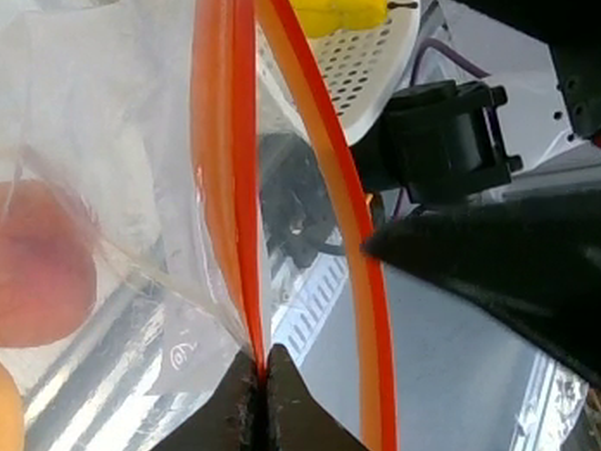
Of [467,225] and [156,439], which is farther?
[156,439]

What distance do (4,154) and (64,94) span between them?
4.7 cm

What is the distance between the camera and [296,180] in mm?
518

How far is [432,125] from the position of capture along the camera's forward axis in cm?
47.4

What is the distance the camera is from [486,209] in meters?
0.132

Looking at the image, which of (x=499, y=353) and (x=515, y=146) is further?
(x=499, y=353)

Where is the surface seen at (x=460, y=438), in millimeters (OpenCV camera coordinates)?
(169, 225, 707)

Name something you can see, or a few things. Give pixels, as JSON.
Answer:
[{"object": "food", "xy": [7, 263]}, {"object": "zip-top bag", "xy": [75, 99]}]

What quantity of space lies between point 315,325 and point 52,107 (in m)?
0.266

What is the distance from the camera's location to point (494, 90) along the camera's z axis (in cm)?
46.2

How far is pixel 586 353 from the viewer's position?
0.150 meters

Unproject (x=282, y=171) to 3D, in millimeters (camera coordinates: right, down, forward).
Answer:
(-14, -39, 506)

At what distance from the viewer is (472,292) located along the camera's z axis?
14.5 centimetres

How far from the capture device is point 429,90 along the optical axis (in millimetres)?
481

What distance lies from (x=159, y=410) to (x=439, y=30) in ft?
1.809

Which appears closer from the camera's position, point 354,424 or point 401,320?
point 354,424

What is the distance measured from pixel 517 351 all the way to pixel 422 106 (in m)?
0.484

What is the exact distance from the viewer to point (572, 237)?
0.130m
